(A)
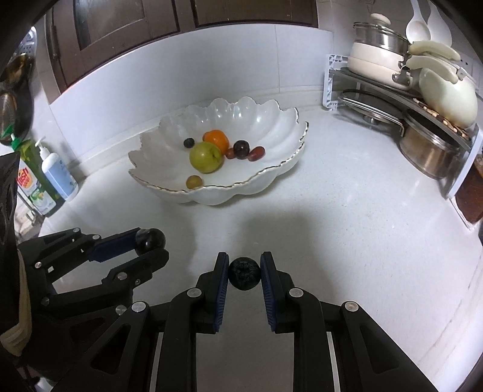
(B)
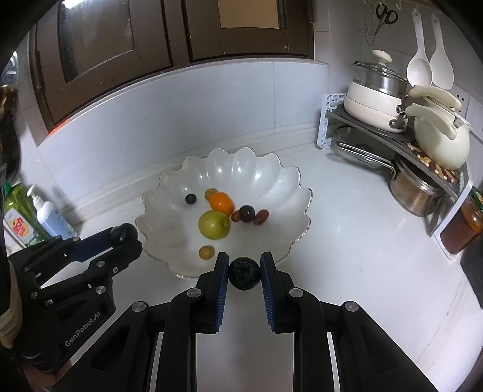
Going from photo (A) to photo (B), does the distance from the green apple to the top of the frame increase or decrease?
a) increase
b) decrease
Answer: a
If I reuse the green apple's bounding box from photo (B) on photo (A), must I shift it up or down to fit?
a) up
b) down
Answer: a
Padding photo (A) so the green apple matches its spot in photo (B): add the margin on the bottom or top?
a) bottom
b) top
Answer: b
